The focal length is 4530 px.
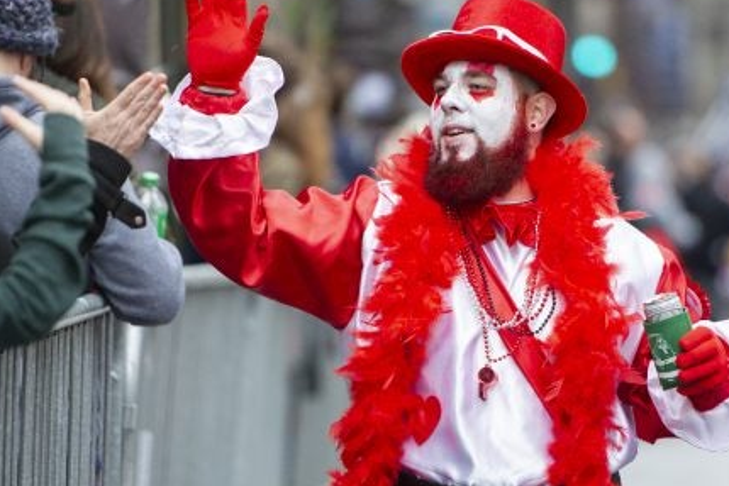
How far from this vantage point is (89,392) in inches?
371

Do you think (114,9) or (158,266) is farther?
(114,9)

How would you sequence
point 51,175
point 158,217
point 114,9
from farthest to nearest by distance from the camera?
point 114,9, point 158,217, point 51,175

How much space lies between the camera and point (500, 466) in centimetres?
875

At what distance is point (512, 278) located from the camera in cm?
898

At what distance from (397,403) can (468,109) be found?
65 centimetres

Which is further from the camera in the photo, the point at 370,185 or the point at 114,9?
the point at 114,9

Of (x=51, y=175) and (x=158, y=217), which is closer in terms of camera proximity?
(x=51, y=175)

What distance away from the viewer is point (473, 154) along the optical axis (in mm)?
8952

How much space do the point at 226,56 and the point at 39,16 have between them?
637mm

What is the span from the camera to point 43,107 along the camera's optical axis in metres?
8.49

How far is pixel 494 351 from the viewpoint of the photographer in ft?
28.9

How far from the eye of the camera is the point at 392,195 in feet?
30.1

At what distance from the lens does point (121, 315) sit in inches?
366

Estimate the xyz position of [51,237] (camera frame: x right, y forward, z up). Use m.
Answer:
(-0.52, 7.59, 0.01)

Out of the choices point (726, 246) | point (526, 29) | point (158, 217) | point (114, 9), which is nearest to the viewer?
point (526, 29)

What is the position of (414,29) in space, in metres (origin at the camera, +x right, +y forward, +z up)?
(0.48, 43.23, 2.04)

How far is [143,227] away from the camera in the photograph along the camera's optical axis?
29.6 feet

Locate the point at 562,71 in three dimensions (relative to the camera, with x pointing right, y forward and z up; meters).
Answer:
(0.40, 9.20, 0.35)

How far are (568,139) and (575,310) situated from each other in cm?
97

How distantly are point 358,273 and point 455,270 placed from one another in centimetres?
30

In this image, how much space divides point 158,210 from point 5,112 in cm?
313

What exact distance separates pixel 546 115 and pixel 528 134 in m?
0.15
